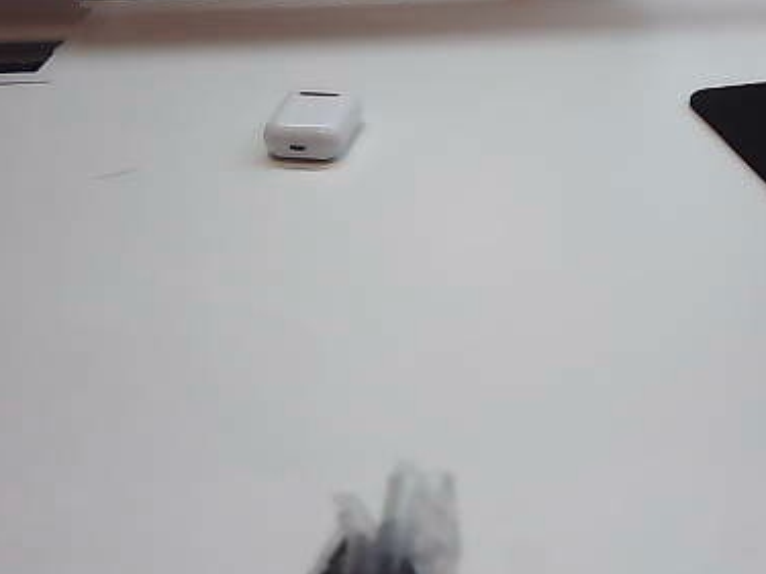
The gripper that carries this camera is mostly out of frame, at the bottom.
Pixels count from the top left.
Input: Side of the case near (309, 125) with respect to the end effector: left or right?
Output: left
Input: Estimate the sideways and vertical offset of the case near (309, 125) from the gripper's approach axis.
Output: 2.9 in to the left; 5.5 in down
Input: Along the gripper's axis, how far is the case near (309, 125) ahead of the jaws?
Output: around 13.9 in
